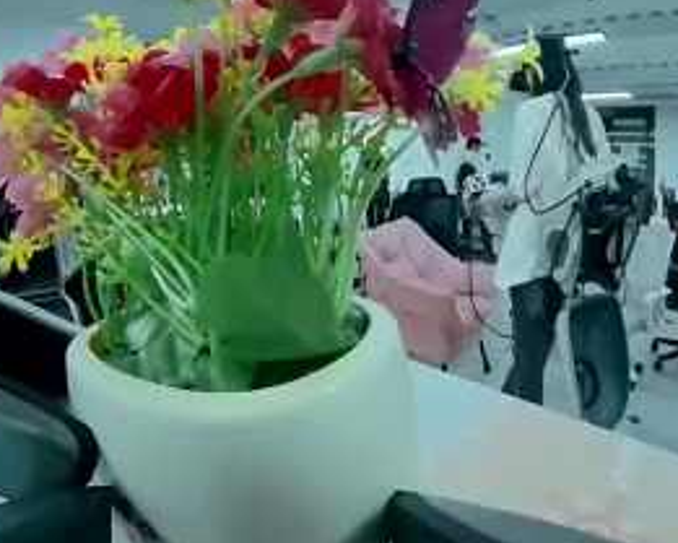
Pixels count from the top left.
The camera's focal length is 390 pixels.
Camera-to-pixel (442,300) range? ~1.835 m
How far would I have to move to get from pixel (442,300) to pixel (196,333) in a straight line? ~1.836 m
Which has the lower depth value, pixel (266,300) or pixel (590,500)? Pixel (266,300)
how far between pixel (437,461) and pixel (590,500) ~0.145 m
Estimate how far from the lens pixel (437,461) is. ~0.363 m
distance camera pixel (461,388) ~0.508 m
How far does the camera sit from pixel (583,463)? ~0.348 m
